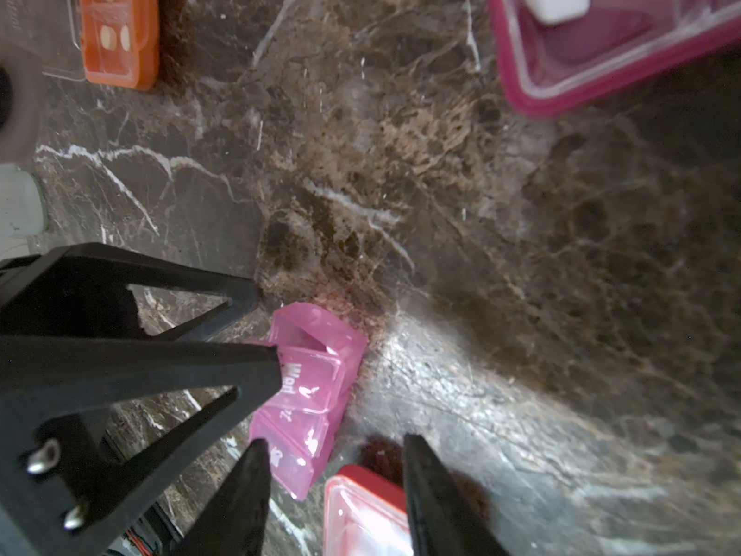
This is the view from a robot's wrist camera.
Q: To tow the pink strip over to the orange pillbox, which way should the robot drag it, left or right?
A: left
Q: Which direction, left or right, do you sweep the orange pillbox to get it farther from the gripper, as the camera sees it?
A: left
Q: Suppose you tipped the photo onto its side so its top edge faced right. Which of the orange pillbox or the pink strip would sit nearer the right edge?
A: the orange pillbox
